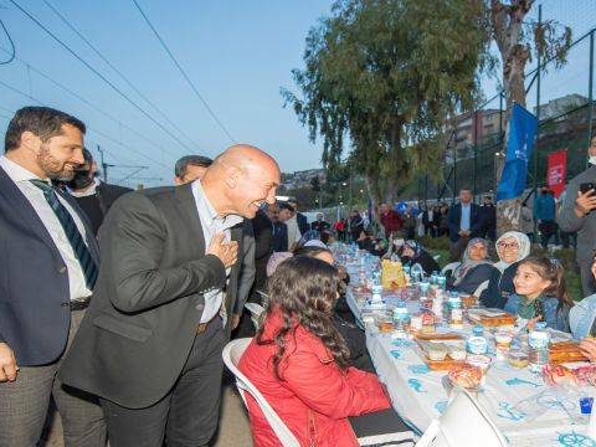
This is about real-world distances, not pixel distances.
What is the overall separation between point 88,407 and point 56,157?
1.17 metres

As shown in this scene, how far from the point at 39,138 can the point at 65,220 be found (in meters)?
0.38

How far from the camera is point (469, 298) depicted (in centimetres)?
349

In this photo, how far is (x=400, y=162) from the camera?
13.9m

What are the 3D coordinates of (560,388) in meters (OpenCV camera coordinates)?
(1.06, 0.66, 1.66)

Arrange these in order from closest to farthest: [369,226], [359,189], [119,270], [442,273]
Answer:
[119,270]
[442,273]
[369,226]
[359,189]

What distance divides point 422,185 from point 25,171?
808 inches

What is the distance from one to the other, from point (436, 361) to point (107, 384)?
4.59 ft

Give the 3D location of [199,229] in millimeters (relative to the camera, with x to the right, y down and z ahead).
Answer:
(-399, 23, 1780)

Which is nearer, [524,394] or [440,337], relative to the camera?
[524,394]

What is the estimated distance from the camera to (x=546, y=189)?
975 cm

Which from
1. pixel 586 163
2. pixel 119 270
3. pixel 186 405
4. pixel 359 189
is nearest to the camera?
pixel 119 270

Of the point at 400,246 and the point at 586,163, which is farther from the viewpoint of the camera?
the point at 586,163

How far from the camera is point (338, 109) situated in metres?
14.7

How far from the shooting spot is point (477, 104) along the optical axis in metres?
12.8

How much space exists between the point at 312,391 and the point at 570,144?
13445 mm

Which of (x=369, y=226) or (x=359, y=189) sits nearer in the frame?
(x=369, y=226)

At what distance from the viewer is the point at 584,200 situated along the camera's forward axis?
3.09 m

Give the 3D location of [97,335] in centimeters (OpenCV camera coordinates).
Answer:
(-78, 44, 174)

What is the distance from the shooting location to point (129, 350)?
1677 millimetres

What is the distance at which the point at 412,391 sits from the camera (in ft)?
5.66

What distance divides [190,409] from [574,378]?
1.68 meters

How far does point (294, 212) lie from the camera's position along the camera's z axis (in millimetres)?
8137
